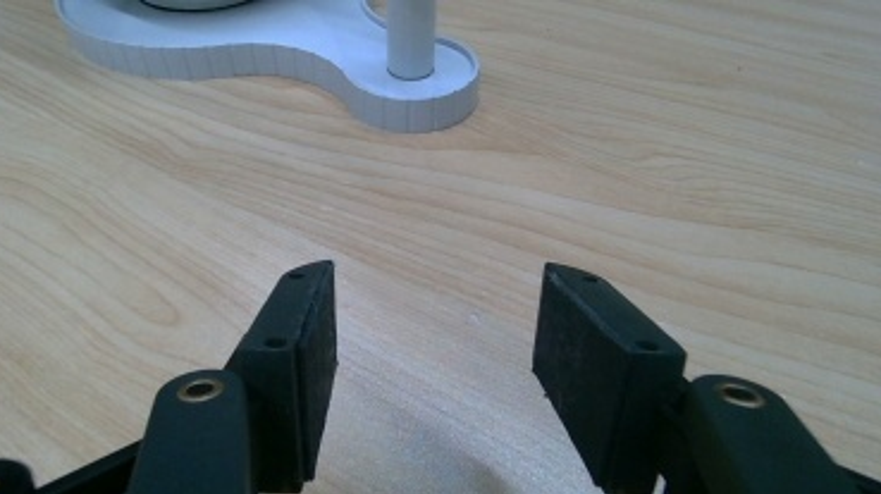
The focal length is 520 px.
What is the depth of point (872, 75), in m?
0.25
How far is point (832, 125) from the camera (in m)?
0.22
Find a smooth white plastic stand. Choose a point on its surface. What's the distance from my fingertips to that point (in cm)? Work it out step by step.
Where the fingertips would meet: pixel (436, 316), depth ≈ 11.2 cm
Smooth white plastic stand: pixel (321, 41), depth ≈ 23.4 cm
Ahead = object depth − fingertip depth = 23.4 − 11.2 = 12.2 cm
Right of the fingertips ≈ -4.2 cm
Down from the fingertips ≈ -11.7 cm
Total distance = √(ahead² + right² + down²) = √(12.2² + (-4.2)² + (-11.7)²) = 17.4 cm
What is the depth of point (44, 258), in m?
0.17
